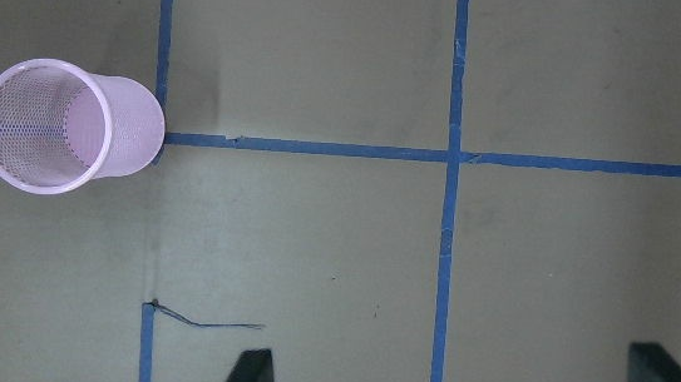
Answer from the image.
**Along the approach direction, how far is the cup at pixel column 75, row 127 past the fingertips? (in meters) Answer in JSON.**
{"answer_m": 0.322}

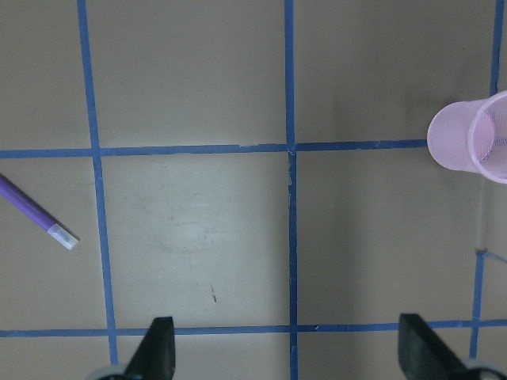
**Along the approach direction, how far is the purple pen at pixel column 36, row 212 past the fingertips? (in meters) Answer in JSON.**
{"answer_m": 0.296}

